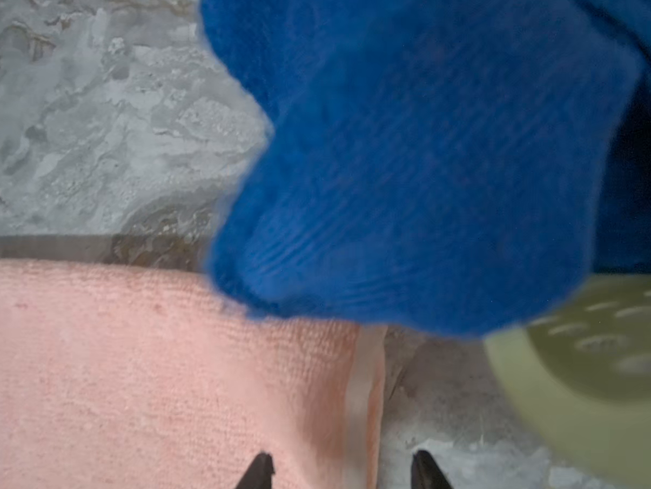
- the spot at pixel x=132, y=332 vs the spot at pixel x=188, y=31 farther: The spot at pixel x=188, y=31
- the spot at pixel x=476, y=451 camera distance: 12.0 cm
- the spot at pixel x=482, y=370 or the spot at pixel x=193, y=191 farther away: The spot at pixel x=193, y=191
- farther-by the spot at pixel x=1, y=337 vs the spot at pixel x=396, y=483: 4.9 cm
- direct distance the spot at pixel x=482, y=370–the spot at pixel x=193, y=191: 13.5 cm
